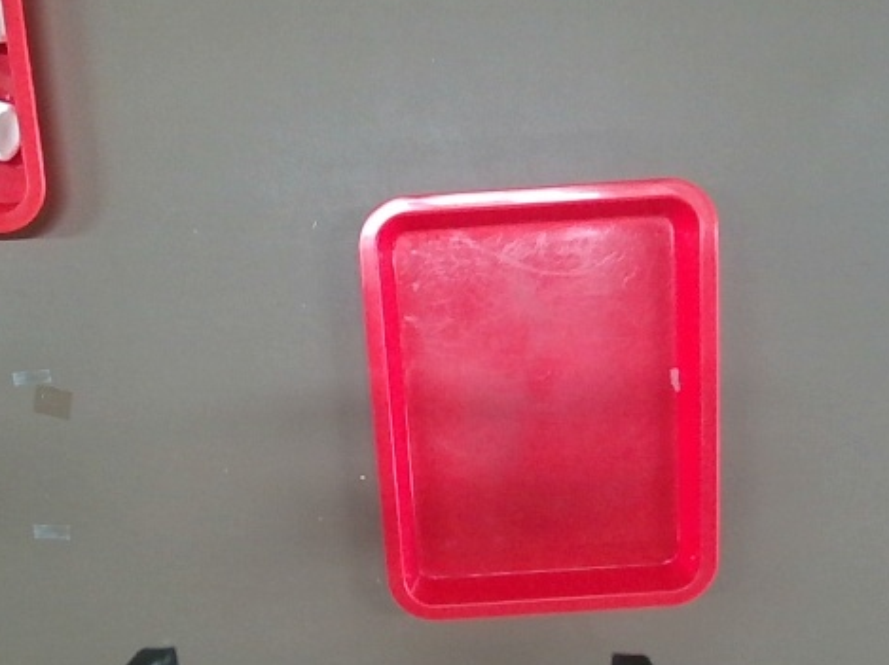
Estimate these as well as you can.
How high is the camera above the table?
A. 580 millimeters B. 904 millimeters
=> A. 580 millimeters
